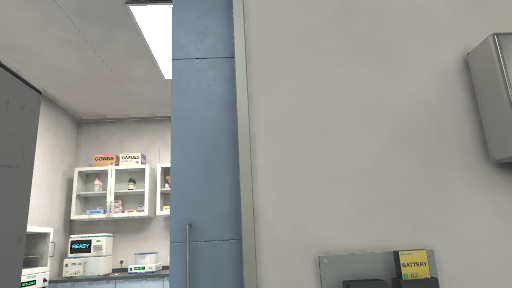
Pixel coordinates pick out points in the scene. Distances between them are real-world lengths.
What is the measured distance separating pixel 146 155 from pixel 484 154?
4.296 meters

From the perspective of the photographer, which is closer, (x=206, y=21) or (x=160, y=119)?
(x=206, y=21)

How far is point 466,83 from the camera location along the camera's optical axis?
106.8 cm

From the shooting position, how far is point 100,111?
460.9 cm

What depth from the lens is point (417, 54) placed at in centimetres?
108.9

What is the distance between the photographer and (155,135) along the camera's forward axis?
15.861 feet

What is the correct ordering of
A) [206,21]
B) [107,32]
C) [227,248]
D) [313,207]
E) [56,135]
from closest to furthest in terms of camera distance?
[313,207] → [227,248] → [206,21] → [107,32] → [56,135]

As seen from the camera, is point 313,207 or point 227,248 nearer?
point 313,207

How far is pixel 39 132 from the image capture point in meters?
3.919

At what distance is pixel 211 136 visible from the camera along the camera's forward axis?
45.11 inches

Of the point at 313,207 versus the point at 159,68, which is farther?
the point at 159,68

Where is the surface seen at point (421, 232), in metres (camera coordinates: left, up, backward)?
(-0.438, -0.234, -0.951)

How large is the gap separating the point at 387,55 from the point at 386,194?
1.385 ft

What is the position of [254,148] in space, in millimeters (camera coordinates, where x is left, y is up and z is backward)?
(4, -13, -999)

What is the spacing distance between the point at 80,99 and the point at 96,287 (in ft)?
6.926

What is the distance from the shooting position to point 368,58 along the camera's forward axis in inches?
42.59

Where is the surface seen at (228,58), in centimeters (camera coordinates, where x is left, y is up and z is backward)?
(9.3, 29.1, -121.9)

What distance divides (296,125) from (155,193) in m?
3.938

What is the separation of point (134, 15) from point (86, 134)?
2.652 metres

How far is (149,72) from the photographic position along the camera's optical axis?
3646mm

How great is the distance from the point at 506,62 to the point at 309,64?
51.6 cm

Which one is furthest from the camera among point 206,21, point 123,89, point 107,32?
point 123,89

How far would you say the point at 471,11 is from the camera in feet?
3.722
